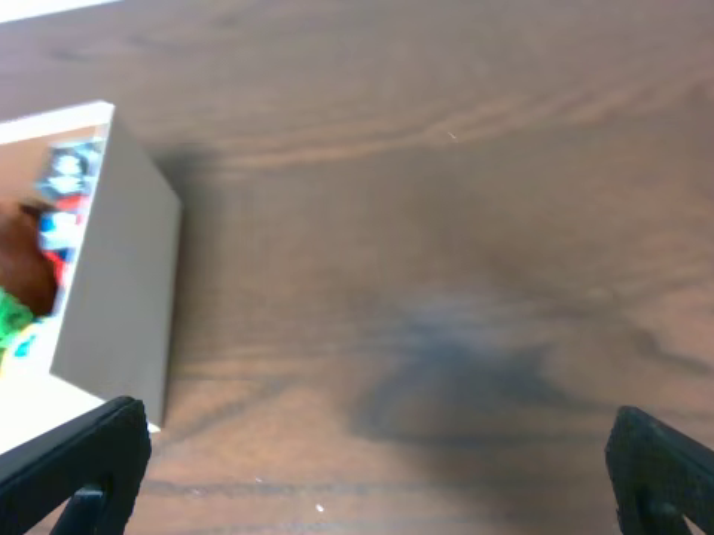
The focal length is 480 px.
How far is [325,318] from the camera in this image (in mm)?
318

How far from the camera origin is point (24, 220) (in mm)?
322

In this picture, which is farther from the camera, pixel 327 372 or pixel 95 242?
pixel 327 372

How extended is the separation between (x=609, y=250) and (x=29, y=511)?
0.326 m

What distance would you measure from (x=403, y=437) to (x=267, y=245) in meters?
0.169

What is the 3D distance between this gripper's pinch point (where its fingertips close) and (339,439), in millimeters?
191

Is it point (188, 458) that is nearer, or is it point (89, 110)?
point (188, 458)

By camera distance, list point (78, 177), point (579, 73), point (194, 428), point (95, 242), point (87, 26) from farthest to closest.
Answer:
point (87, 26)
point (579, 73)
point (78, 177)
point (194, 428)
point (95, 242)

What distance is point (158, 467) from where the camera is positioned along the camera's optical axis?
283 millimetres

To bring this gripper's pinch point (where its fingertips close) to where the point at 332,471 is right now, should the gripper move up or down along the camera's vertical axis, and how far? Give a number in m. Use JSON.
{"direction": "down", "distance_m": 0.078}

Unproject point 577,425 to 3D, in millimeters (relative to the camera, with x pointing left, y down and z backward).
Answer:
(-120, 86, -258)

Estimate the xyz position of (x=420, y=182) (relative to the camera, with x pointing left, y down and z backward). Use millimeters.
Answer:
(-49, -65, -368)

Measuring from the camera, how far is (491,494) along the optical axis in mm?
247

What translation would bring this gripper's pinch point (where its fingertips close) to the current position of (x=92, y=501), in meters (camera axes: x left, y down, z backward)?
(0.048, 0.006, 0.010)

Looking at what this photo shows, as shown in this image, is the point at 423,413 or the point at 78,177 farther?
the point at 78,177

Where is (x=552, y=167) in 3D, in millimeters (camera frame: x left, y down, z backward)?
(-147, -75, -356)

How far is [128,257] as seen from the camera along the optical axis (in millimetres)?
296

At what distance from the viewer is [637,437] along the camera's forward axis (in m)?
0.084

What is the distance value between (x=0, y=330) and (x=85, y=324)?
69mm

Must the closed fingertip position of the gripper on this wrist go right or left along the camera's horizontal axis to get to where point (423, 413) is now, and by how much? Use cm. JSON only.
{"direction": "right", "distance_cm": 3.5}

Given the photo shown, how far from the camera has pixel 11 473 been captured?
0.210 feet

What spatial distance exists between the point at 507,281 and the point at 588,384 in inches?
3.08

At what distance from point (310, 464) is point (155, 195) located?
217mm

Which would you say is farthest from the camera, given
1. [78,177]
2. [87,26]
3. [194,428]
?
[87,26]

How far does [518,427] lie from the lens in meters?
0.263

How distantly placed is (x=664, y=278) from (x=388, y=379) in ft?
0.601

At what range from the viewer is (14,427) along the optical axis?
287 mm
